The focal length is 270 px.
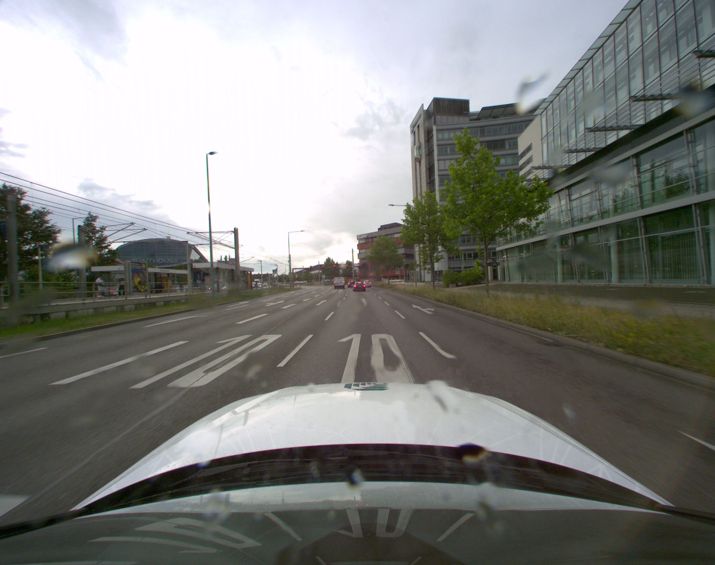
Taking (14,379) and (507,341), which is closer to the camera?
(14,379)

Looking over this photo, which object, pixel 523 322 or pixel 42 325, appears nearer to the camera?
pixel 523 322

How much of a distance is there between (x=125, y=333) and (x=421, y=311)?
1203 centimetres

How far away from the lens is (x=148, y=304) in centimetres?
1562

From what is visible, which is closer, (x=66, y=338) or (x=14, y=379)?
(x=14, y=379)

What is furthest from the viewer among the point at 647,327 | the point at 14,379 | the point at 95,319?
the point at 95,319

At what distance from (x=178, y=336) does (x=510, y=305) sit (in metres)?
12.1

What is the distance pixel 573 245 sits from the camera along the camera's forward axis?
20620 millimetres

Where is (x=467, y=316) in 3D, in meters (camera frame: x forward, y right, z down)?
(11.49, 4.51, 1.52)

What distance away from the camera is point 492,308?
1125 centimetres

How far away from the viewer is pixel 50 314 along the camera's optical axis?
10.4 m

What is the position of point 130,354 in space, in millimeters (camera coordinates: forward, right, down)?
(6057, -5248, 1647)

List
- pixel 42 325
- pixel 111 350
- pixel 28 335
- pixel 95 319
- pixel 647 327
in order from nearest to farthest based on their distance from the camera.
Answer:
1. pixel 647 327
2. pixel 111 350
3. pixel 28 335
4. pixel 42 325
5. pixel 95 319

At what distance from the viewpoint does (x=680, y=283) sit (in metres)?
14.4

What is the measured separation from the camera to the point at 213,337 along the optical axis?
7.90m

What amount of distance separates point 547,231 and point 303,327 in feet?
78.2

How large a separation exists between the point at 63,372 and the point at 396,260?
46.8 metres

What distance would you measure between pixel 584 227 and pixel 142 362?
2538 cm

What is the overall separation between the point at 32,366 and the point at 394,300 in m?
18.2

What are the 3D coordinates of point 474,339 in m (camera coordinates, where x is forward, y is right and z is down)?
(7.05, 2.94, 1.52)

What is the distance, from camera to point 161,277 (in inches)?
1250

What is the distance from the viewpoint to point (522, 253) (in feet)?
93.5

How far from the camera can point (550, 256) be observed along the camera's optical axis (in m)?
23.3
